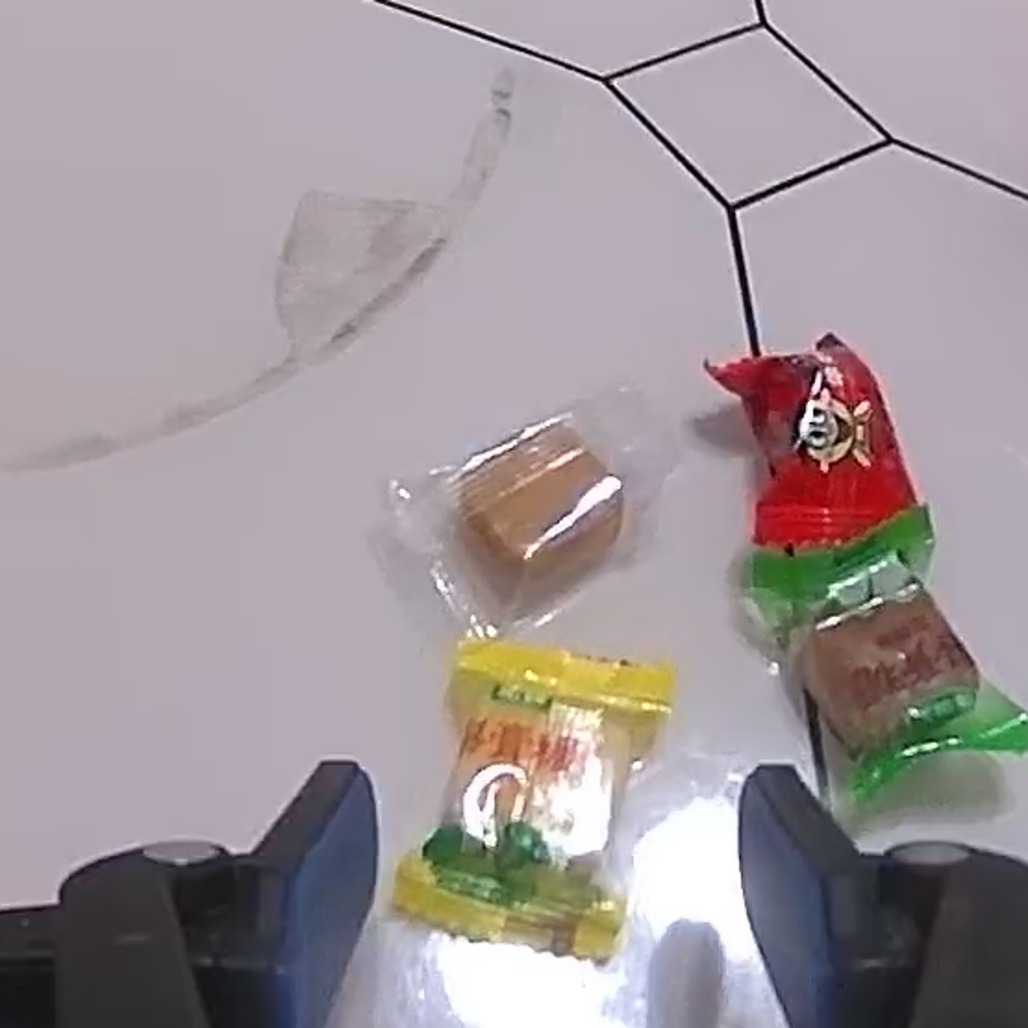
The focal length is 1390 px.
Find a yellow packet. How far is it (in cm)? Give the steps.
Location: (556, 727)
Edges: (500, 940), (564, 650)
Size in the image = sqrt((564 - 500)**2 + (940 - 650)**2) = 297 px
Physical size ~ 4.3 cm
Distance = focal length * physical size / size in the image = 1390 * 4.3 / 297 = 20.1 cm
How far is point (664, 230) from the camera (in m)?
0.265
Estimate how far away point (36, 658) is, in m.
0.205
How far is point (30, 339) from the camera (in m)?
0.240
